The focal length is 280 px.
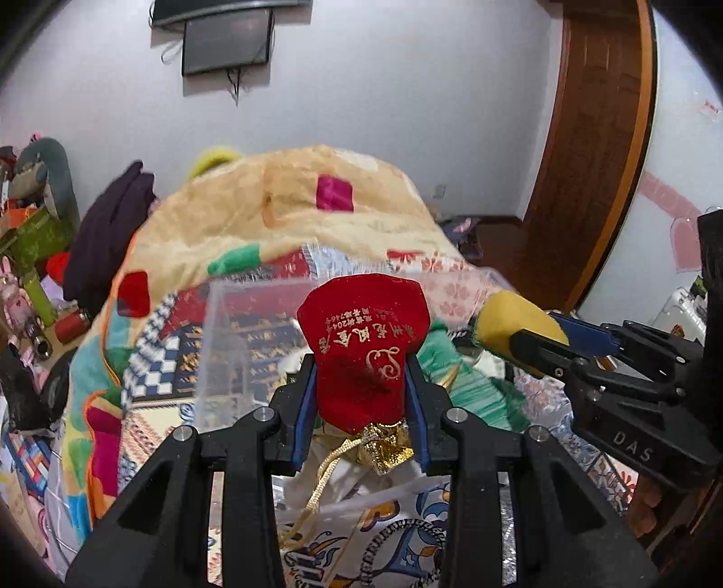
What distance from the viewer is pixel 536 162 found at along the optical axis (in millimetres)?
1649

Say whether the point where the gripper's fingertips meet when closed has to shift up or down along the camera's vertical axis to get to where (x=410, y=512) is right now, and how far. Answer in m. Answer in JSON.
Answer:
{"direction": "down", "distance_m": 0.111}

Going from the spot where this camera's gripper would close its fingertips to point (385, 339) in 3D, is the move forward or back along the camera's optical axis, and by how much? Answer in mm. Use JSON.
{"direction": "back", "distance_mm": 28}

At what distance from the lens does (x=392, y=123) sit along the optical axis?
126.7 centimetres

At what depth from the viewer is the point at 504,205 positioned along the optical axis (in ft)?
6.20

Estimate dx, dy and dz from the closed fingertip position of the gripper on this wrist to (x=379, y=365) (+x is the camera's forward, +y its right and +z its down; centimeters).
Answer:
(-3.2, 0.6, -0.8)

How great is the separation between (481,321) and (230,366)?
17.3 centimetres

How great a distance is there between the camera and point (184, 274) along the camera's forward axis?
0.41 metres

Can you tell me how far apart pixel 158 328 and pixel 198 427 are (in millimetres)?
253

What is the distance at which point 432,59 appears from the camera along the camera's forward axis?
1.05 metres

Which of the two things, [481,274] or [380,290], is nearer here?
[380,290]

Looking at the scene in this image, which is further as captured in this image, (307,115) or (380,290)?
(307,115)

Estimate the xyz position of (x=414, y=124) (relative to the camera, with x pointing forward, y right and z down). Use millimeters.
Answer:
(1299, 285, -914)

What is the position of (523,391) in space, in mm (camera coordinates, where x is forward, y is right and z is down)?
(227, 159, 98)

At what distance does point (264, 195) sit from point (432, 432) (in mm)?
550

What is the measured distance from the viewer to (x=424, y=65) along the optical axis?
107.5 centimetres

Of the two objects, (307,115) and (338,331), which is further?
(307,115)

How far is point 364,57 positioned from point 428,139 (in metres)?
0.60

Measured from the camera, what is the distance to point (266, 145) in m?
1.14

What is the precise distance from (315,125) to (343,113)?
153 mm

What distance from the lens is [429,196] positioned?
1645 mm

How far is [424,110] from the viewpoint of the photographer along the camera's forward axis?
4.131 feet

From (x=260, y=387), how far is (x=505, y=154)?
205.0 cm

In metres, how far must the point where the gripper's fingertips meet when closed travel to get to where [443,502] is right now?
0.12

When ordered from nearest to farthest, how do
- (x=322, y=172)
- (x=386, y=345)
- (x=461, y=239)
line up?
(x=386, y=345) → (x=322, y=172) → (x=461, y=239)

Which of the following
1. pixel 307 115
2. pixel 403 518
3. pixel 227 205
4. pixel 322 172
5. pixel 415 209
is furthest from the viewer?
pixel 307 115

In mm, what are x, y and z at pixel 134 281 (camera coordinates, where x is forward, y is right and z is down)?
(380, -414, -20)
